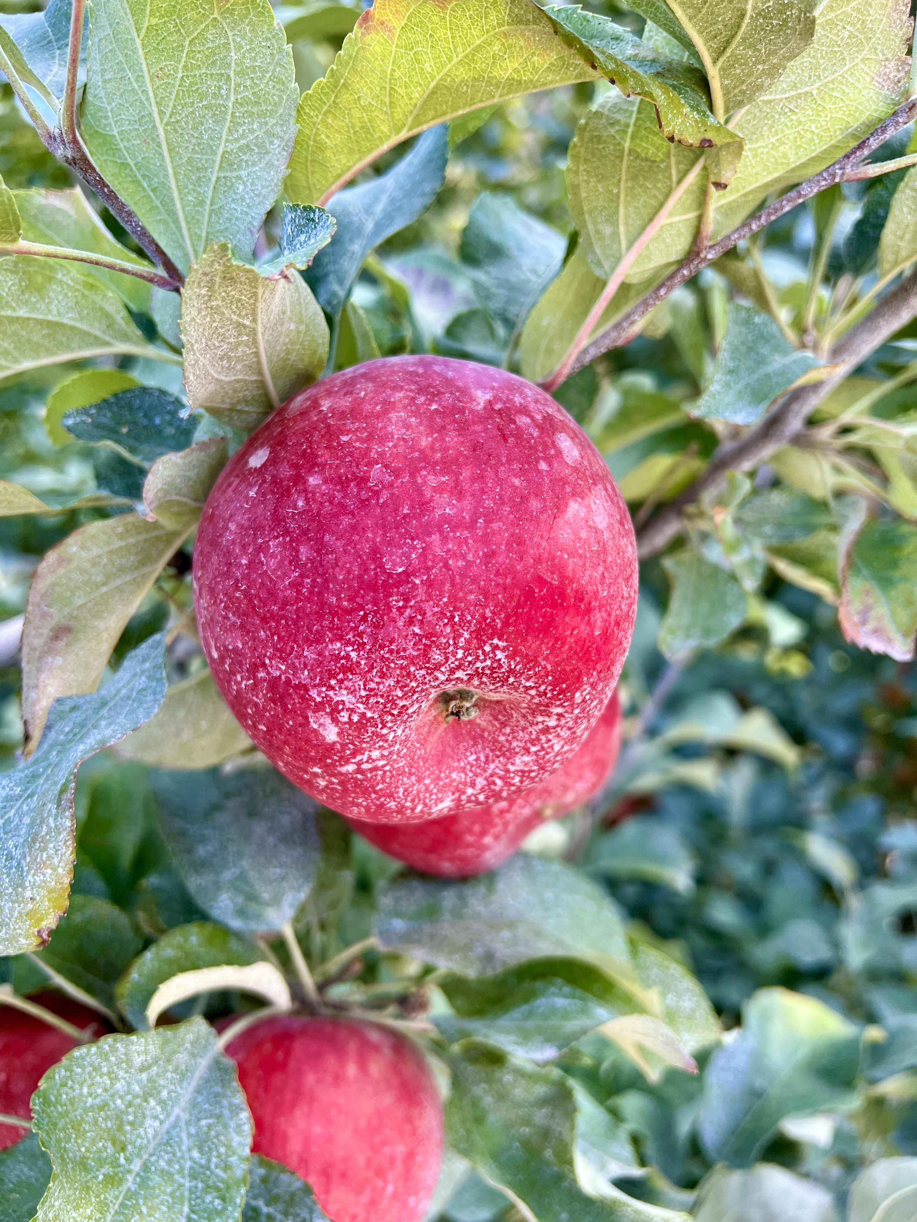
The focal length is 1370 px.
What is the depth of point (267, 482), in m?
0.22
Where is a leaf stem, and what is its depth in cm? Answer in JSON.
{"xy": [618, 282], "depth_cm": 25.1}
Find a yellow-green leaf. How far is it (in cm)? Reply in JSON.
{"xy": [86, 606], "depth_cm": 25.2}
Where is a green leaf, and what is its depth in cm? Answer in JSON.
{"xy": [503, 917], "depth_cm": 28.4}
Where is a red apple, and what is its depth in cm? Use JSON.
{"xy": [414, 588], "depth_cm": 21.2}
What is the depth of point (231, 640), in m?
0.22
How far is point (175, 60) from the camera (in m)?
0.23
